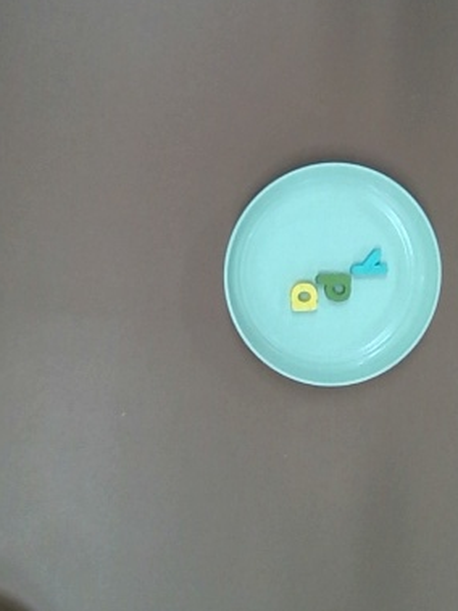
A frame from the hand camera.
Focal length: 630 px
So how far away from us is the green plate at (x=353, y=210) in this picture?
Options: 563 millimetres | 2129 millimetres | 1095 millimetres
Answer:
563 millimetres
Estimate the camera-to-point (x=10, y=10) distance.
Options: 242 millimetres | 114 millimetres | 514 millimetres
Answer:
514 millimetres
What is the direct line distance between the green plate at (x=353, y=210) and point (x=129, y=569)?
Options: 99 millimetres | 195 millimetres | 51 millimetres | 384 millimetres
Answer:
384 millimetres
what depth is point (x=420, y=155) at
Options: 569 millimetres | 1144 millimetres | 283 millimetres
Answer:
569 millimetres
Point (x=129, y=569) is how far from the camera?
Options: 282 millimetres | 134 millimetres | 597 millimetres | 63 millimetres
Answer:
597 millimetres
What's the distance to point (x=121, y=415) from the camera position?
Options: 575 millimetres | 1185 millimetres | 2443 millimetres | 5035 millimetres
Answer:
575 millimetres
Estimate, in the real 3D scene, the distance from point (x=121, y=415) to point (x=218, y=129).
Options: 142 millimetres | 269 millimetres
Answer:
269 millimetres
